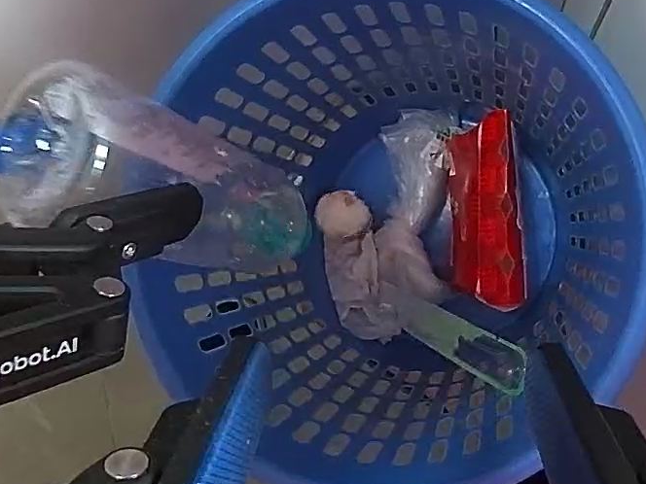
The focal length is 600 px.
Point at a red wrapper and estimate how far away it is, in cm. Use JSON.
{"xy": [487, 216], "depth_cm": 41.9}
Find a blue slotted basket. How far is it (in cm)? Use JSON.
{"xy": [591, 62], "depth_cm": 22.9}
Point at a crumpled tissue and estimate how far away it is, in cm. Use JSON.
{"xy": [362, 259], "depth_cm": 44.3}
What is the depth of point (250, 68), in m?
0.301
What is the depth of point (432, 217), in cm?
44.8
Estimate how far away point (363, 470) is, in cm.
26.7
